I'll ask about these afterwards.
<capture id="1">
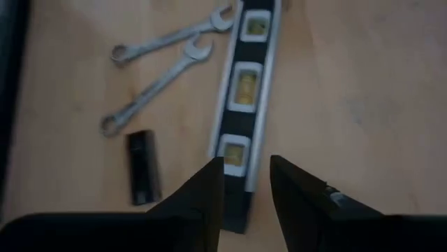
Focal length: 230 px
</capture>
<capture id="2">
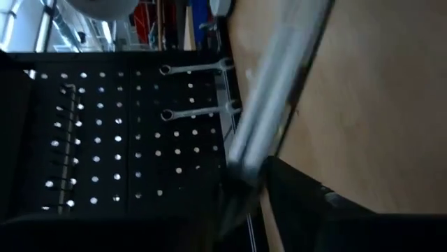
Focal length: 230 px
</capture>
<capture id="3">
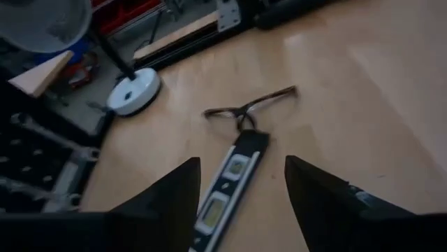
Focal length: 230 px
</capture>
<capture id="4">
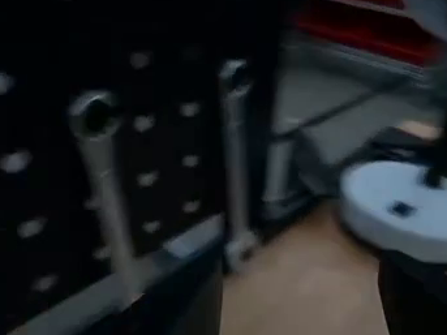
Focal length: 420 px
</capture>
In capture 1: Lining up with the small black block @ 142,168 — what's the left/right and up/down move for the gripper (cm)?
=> Left by 8.4 centimeters, down by 4.8 centimeters.
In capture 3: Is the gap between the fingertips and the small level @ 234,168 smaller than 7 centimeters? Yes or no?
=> No.
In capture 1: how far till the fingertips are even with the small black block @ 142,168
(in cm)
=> About 8.1 centimeters.
